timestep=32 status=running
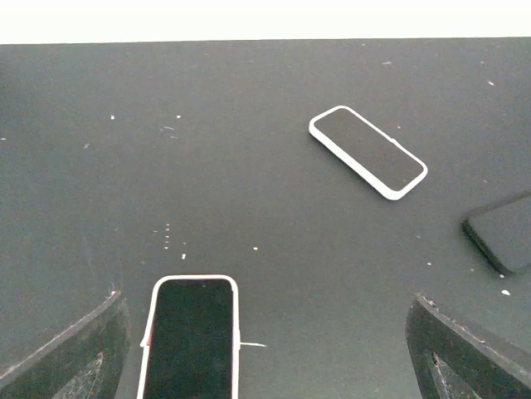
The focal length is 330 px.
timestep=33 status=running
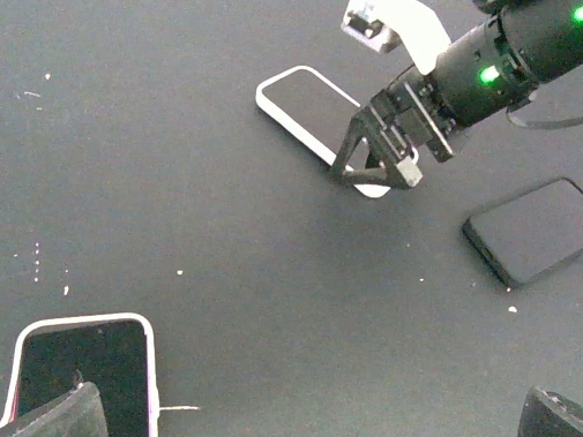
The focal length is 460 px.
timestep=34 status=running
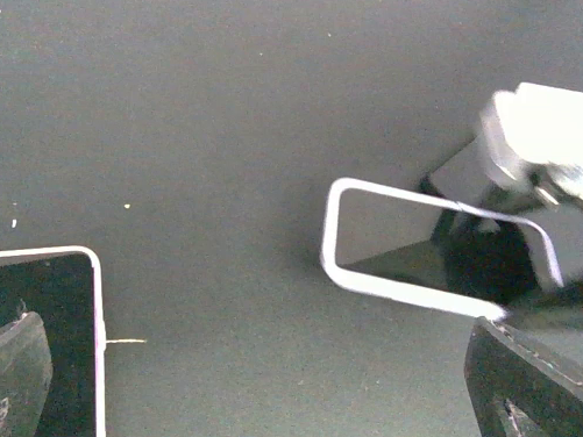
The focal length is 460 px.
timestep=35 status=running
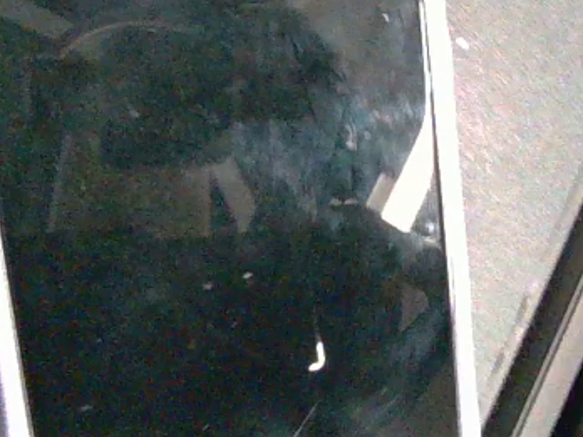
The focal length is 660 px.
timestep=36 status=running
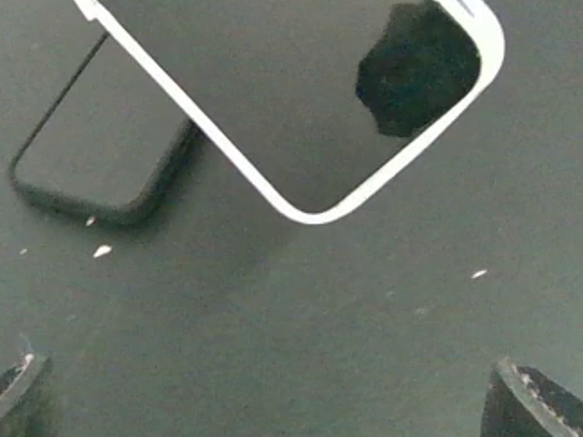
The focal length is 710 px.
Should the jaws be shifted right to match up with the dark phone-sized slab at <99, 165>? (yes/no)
no
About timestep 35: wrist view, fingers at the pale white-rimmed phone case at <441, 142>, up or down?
up
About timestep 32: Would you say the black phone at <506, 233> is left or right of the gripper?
right
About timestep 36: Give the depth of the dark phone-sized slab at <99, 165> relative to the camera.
about 33.2 cm
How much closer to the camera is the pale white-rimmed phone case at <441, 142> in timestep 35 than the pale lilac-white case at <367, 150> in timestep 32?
29.9 cm
